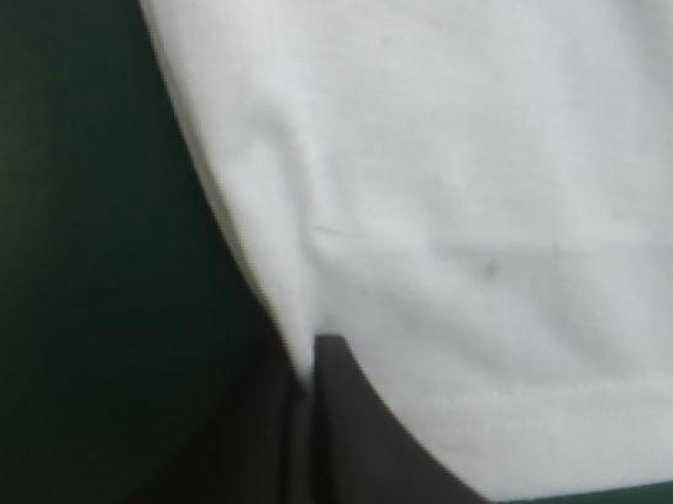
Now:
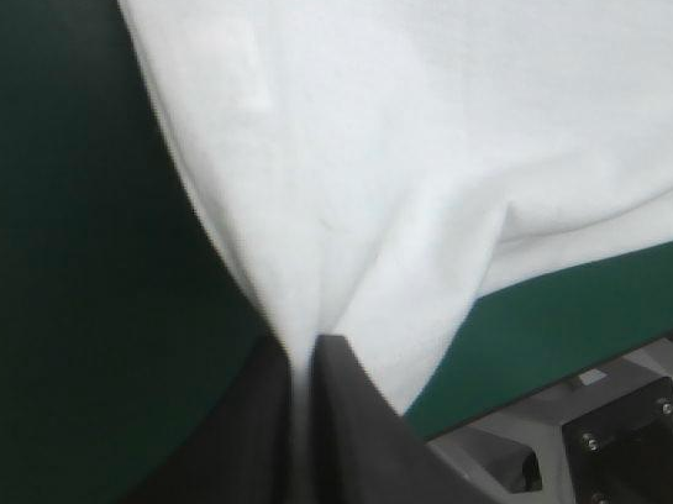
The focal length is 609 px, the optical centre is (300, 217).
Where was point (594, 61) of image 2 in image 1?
out of view
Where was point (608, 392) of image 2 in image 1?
out of view
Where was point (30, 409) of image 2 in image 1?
out of view
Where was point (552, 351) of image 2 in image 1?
out of view
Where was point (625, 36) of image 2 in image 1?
out of view
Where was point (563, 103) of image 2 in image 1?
out of view
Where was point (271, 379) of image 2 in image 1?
on the gripper
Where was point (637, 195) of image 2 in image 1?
out of view
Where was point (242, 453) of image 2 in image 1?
on the gripper
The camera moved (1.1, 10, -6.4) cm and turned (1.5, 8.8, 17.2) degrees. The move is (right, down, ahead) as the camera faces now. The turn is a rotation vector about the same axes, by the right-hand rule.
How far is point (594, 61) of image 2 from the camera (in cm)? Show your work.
In image 1: out of view, so can't triangulate
Depth ≈ 21.2 cm
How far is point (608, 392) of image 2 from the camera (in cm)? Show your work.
In image 1: out of view, so can't triangulate
Depth ≈ 33.9 cm
